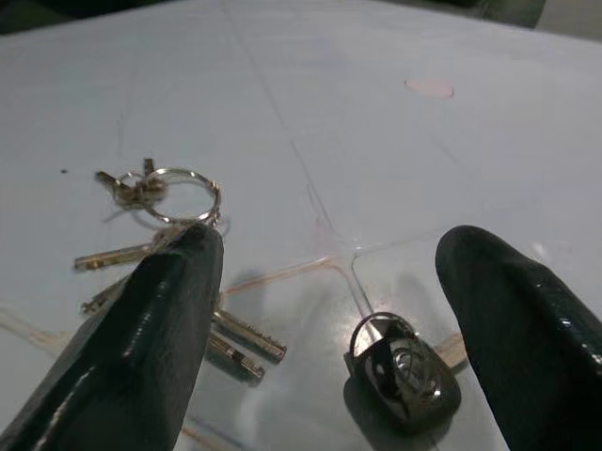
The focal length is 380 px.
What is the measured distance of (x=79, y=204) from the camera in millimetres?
196

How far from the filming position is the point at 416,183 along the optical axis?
24.8cm

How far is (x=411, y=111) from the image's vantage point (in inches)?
13.24

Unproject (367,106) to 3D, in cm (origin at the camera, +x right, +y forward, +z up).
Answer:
(5.9, 33.2, 9.9)

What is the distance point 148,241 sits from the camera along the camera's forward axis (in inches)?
7.16

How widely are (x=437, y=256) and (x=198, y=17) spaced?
510mm

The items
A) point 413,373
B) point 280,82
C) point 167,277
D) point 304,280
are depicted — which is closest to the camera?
point 167,277

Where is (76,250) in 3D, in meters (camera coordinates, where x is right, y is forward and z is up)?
(-0.103, 0.174, -0.014)

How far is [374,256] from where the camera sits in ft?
0.633

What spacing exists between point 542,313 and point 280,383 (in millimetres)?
99

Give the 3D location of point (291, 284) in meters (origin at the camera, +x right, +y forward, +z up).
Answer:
(-0.004, 0.173, -0.029)

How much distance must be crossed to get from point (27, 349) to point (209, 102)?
0.218 metres

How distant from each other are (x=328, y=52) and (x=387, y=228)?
0.304 metres

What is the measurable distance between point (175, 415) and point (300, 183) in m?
0.174

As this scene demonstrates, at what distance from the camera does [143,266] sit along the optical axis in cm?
7.3

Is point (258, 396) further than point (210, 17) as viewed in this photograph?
No

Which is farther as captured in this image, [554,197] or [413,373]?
[554,197]

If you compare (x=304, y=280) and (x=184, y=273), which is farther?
(x=304, y=280)

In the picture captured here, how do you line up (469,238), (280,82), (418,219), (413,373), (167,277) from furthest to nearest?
(280,82), (418,219), (413,373), (469,238), (167,277)

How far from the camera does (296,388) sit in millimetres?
138

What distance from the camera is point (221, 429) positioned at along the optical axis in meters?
0.126

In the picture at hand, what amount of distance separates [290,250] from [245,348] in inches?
2.24

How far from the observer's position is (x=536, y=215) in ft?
0.776
